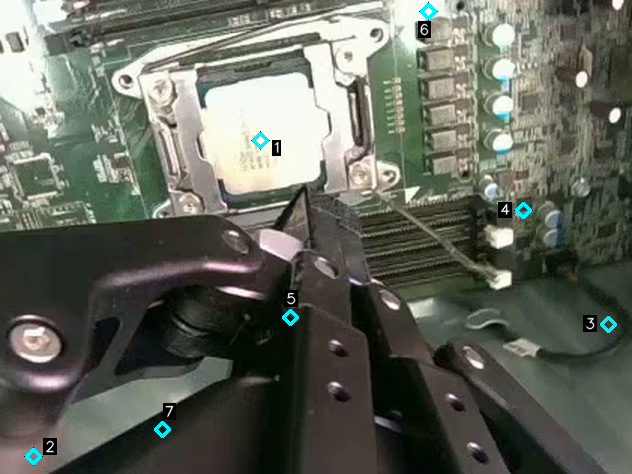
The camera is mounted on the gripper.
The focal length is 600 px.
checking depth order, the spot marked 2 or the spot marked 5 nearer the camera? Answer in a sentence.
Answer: That's the spot marked 2.
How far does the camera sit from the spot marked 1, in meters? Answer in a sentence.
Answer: The camera is 0.229 m from the spot marked 1.
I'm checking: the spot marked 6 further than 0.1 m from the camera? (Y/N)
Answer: Y
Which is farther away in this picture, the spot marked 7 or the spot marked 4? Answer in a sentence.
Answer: The spot marked 4 is deeper.
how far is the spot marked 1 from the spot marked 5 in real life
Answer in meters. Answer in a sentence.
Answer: They're about 0.136 m apart.
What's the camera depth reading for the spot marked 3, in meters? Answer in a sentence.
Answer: I'd estimate 0.246 m.
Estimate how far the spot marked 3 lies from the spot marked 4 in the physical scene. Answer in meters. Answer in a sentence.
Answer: I'd say 0.058 m.
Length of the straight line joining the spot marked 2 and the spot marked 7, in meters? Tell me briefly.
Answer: About 0.015 m apart.
